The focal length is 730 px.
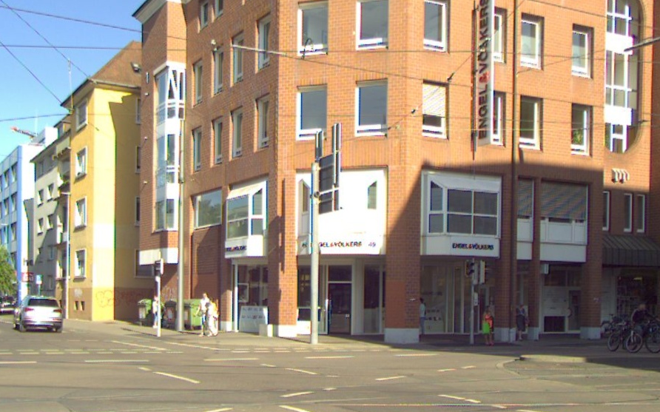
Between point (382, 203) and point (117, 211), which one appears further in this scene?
point (117, 211)

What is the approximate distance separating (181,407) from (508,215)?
24.3m

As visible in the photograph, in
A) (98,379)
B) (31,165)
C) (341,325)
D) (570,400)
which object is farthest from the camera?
(31,165)

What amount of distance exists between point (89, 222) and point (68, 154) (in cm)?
738

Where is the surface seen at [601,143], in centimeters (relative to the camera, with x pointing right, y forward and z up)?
(1232, 3593, 264)

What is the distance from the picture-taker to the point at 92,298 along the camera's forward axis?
45.5 m

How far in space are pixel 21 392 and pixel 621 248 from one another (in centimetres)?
3055

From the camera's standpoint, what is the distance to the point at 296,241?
2966cm

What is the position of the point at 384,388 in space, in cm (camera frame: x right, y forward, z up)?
(86, 1159, -280)

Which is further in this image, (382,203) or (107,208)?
(107,208)

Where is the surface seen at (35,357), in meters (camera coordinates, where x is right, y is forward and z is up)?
(-6.41, 15.03, -3.13)

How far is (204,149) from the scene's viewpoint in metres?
35.5

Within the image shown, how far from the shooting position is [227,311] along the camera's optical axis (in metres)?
32.9

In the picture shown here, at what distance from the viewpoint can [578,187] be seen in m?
33.9

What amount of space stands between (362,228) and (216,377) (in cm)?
1664

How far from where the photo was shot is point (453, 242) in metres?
29.1

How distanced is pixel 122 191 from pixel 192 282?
14.0 metres

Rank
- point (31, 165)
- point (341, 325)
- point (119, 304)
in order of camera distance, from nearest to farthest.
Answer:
point (341, 325) < point (119, 304) < point (31, 165)

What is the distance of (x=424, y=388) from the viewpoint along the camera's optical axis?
1151cm

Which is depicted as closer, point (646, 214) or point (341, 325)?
point (341, 325)

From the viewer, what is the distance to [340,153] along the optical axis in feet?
96.5

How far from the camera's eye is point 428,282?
35.8 m

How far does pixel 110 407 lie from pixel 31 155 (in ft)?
229
